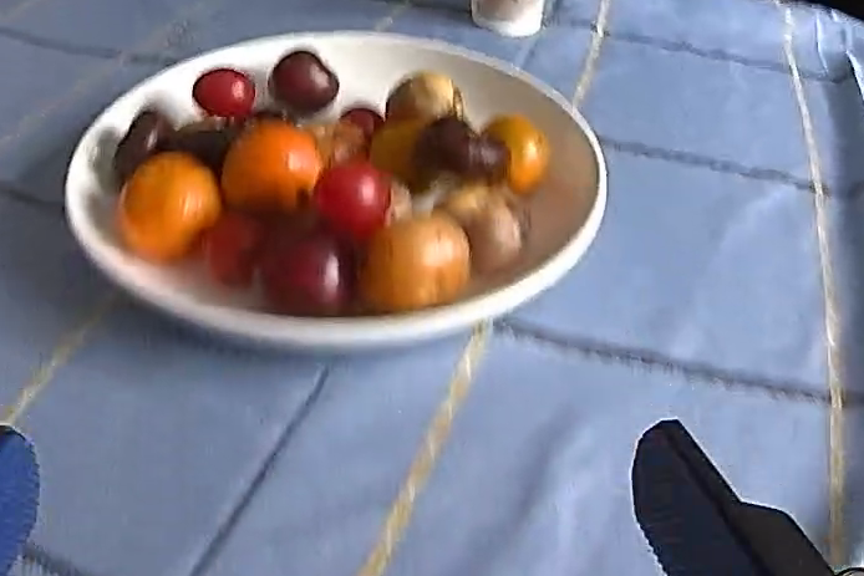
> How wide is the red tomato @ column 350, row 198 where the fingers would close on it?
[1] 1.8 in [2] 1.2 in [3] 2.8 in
2
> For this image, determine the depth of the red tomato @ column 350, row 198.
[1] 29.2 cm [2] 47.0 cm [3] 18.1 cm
1
